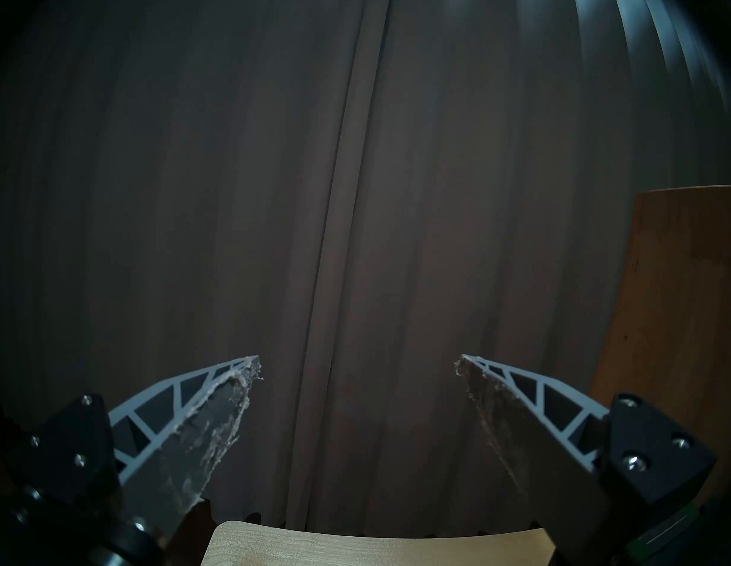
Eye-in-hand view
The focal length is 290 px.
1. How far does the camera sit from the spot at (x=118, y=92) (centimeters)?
66.1cm
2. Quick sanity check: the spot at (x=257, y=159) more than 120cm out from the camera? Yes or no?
No
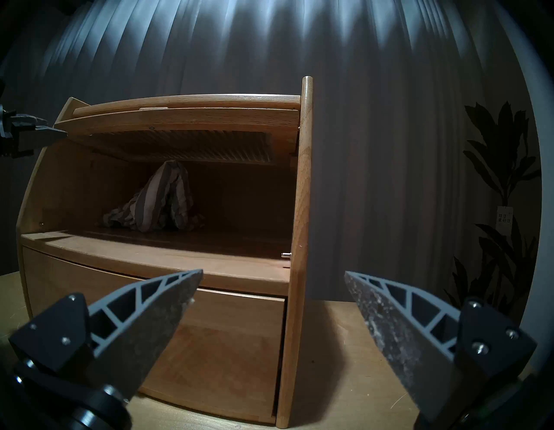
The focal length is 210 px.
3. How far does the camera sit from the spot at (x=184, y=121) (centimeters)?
23.4cm
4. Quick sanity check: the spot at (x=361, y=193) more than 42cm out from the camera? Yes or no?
Yes
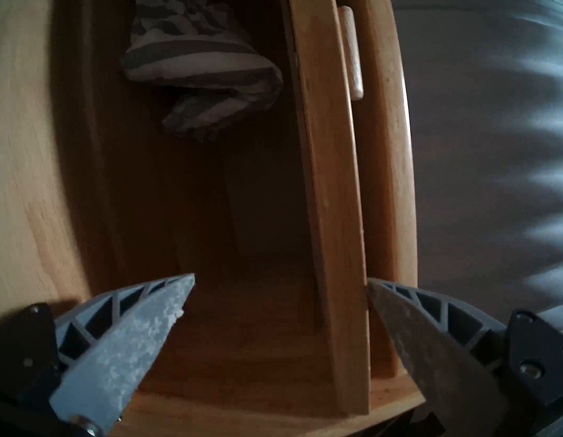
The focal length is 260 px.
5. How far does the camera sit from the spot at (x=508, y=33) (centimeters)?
75.0cm
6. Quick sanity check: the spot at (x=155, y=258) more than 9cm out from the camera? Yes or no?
Yes
